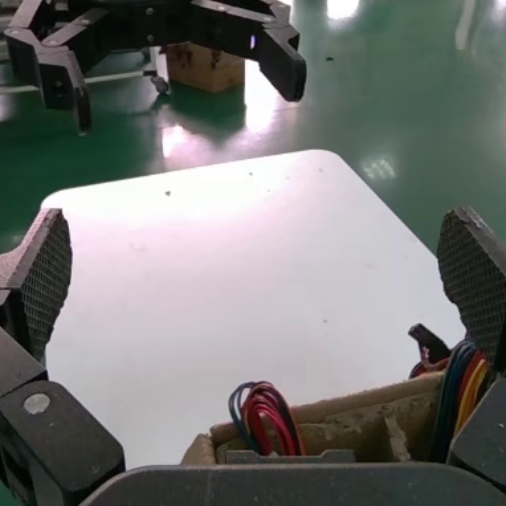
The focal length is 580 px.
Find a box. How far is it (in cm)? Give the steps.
Location: (208, 69)
Endpoints: (167, 59), (244, 79)
Size in pixels = sqrt((244 - 167)^2 + (79 - 59)^2) = 80 px
Real size ≈ 45.4 cm
Distance from the camera = focal length * real size / size in pixels = 580 * 45.4 / 80 = 329.1 cm
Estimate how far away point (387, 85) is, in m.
3.208
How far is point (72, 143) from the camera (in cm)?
272.0
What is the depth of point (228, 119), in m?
2.894
